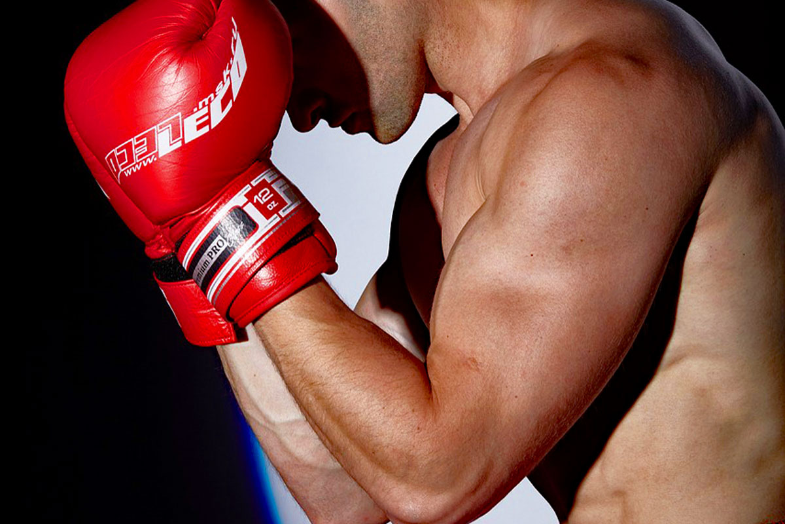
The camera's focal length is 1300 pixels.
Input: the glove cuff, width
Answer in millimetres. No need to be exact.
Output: Somewhere near 110 millimeters.
